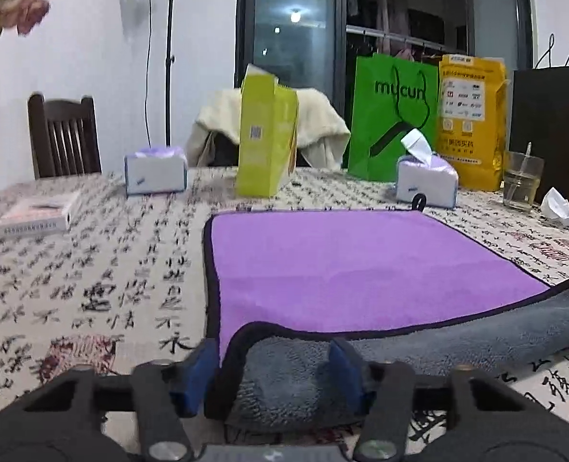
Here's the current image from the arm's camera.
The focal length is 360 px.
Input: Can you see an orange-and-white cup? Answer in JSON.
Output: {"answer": false}
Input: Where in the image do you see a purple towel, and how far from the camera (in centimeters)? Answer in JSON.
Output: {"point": [354, 269], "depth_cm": 29}
